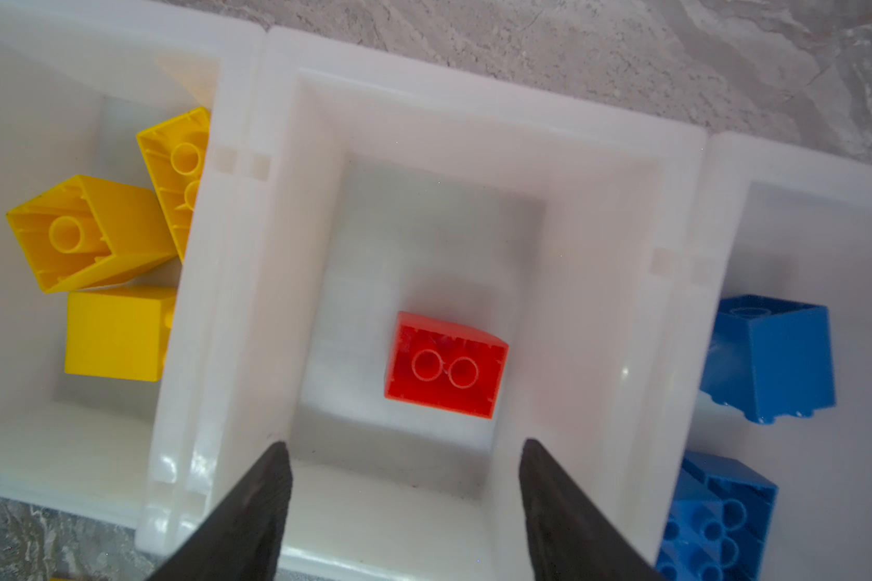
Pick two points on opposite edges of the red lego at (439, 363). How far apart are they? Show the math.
Real size ≈ 4.5 cm
Endpoints: (392, 354), (501, 376)
Size in the image = √((501 - 392)² + (376 - 354)²) = 111 px
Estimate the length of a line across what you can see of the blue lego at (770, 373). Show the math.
Real size ≈ 4.9 cm
Endpoints: (763, 423), (783, 300)
Size in the image = √((783 - 763)² + (423 - 300)²) = 125 px
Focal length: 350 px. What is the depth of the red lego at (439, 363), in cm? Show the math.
Distance from the camera = focal length × real size / size in the image = 350 × 4.5 / 111 = 14.2 cm
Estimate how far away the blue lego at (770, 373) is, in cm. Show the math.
Distance from the camera = focal length × real size / size in the image = 350 × 4.9 / 125 = 13.7 cm
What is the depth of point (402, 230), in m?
0.170
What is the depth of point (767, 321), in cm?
13.7
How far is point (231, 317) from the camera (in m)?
0.095
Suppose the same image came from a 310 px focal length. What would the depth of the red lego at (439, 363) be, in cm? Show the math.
Distance from the camera = focal length × real size / size in the image = 310 × 4.5 / 111 = 12.6 cm
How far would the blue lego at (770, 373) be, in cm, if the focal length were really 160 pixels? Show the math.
Distance from the camera = focal length × real size / size in the image = 160 × 4.9 / 125 = 6.3 cm
